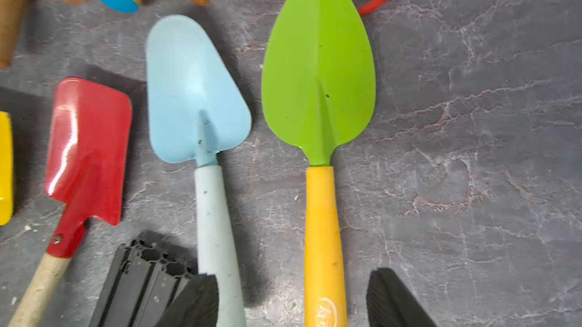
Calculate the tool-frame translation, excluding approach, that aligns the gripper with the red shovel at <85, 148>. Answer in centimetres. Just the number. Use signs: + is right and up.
-15.8, -3.0

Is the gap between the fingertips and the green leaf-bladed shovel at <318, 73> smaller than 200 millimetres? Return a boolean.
True

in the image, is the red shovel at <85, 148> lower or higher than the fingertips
Higher

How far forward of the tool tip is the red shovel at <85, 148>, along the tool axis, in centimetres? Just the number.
13.4

